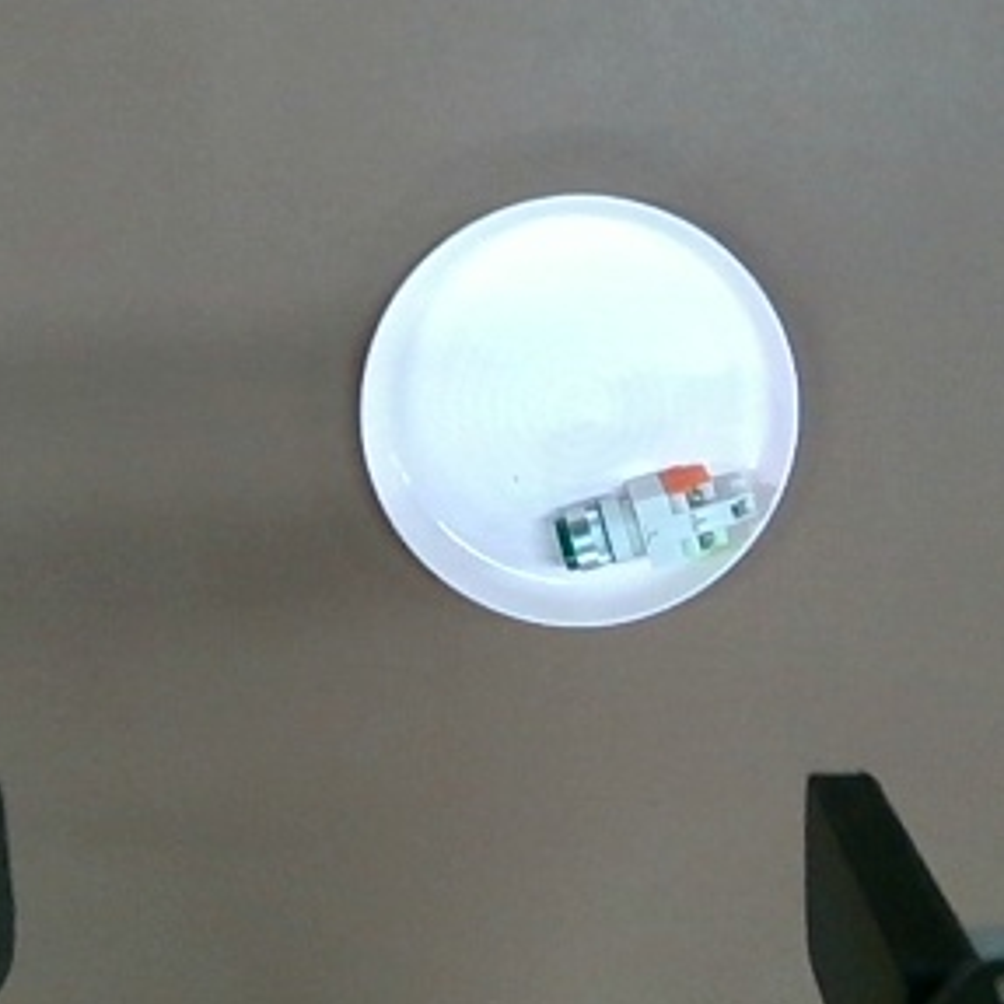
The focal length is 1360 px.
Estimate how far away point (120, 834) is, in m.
0.61
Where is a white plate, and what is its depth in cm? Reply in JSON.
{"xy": [491, 358], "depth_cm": 58.0}
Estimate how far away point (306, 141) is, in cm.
57.7
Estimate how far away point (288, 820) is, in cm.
60.9
